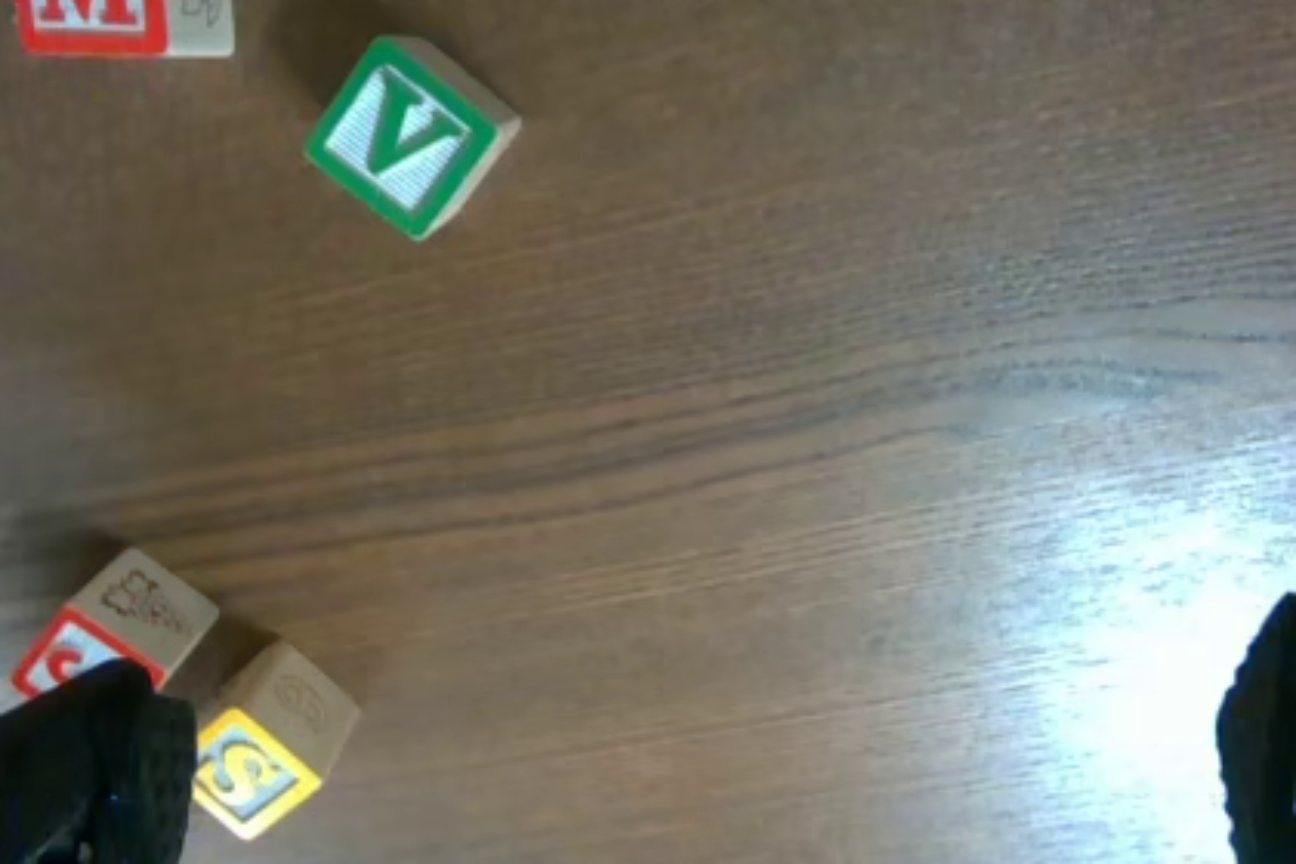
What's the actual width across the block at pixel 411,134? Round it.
3 cm
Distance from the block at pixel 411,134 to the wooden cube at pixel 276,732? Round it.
15 cm
